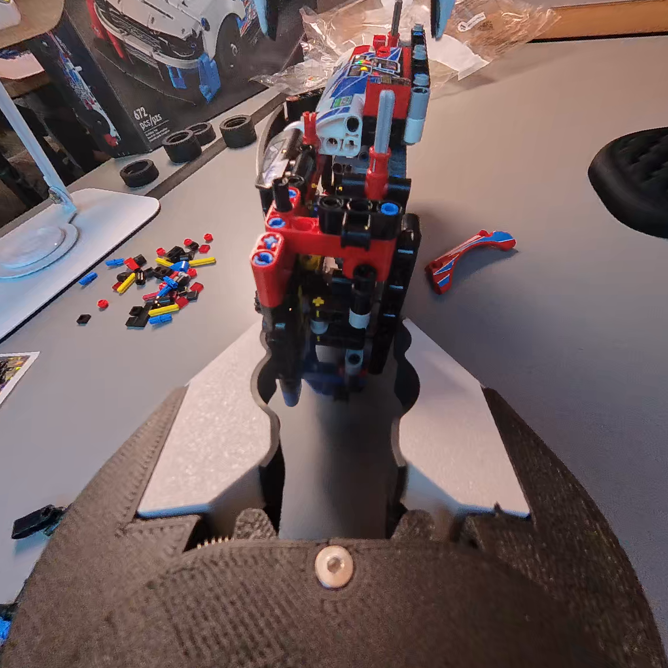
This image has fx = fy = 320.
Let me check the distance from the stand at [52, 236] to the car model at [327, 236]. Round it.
The direct distance between the stand at [52, 236] and the car model at [327, 236] works out to 15 in.

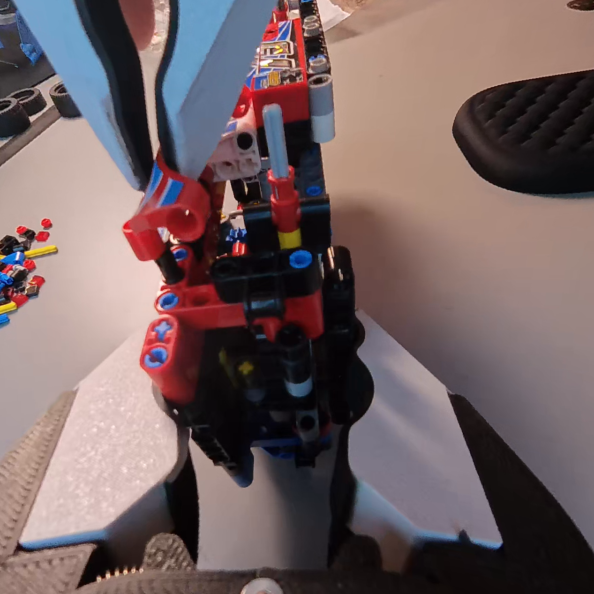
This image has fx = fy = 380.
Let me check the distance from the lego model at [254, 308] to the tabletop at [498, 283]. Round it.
The direct distance between the lego model at [254, 308] and the tabletop at [498, 283] works out to 8 in.

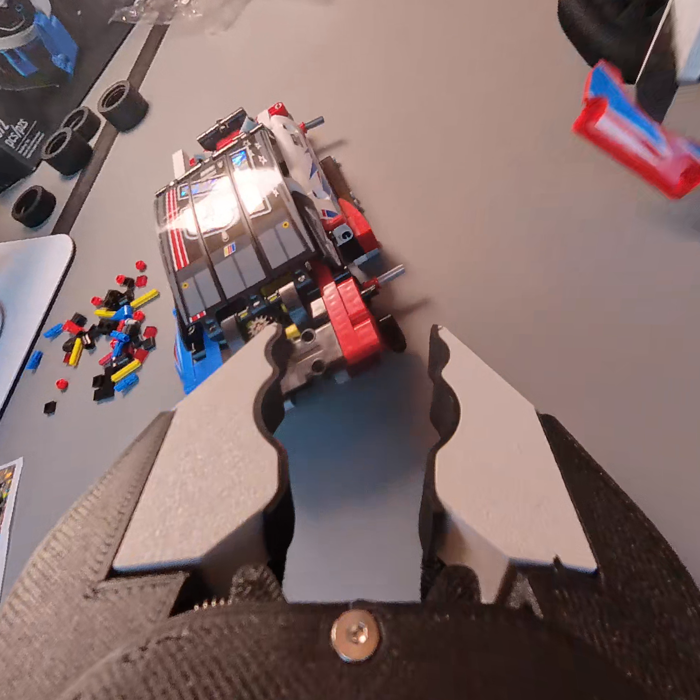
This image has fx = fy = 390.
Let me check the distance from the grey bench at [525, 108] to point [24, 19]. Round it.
The direct distance between the grey bench at [525, 108] and point [24, 19] works out to 20 in.

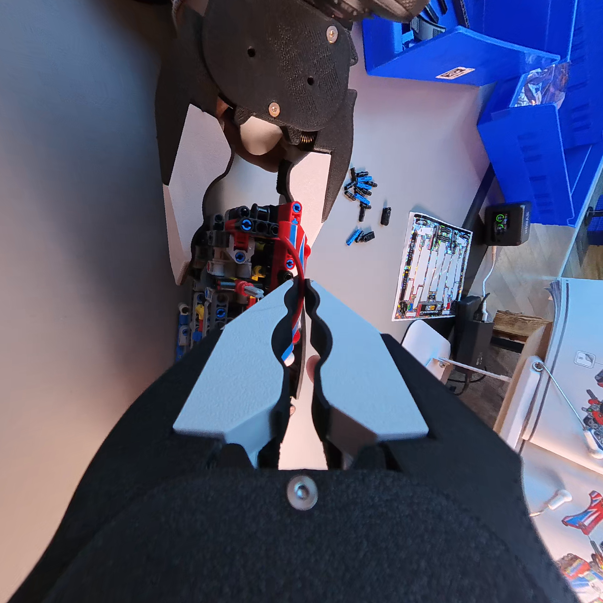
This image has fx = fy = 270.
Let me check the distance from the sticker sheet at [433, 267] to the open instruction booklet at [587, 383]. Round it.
The direct distance between the sticker sheet at [433, 267] and the open instruction booklet at [587, 383] works out to 9 in.

